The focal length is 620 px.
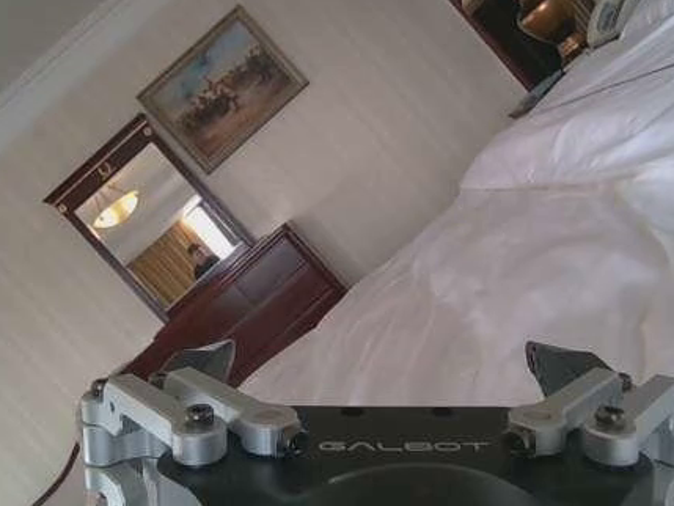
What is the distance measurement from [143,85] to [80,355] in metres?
1.61

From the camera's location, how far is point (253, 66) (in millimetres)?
3533

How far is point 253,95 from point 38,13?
3.843 feet

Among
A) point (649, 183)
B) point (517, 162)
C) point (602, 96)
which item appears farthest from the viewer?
point (517, 162)

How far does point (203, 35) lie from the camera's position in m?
3.51

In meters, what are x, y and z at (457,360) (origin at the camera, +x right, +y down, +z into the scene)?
(0.139, 0.123, 0.712)

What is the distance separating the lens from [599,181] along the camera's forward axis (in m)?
0.87

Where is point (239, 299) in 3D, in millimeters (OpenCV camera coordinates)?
(-493, 233, 3177)

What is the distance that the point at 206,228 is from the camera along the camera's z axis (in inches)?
140.89

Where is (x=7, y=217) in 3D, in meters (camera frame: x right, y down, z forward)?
(-1.897, -0.206, 3.568)

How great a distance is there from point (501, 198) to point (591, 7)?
5.178ft

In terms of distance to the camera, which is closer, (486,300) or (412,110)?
(486,300)

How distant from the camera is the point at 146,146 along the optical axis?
11.559ft

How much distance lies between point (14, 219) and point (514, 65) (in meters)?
3.02

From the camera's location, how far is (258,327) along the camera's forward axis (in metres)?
3.19

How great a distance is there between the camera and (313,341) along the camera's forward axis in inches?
55.77

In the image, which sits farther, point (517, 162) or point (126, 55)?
point (126, 55)

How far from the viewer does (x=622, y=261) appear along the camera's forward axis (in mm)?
596

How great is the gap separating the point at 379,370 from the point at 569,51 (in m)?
1.90

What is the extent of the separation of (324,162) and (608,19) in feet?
6.28

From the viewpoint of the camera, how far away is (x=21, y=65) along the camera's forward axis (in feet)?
10.92

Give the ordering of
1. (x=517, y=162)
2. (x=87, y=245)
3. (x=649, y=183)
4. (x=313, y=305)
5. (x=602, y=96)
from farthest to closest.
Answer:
(x=87, y=245) > (x=313, y=305) > (x=517, y=162) > (x=602, y=96) > (x=649, y=183)

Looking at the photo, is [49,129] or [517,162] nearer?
[517,162]
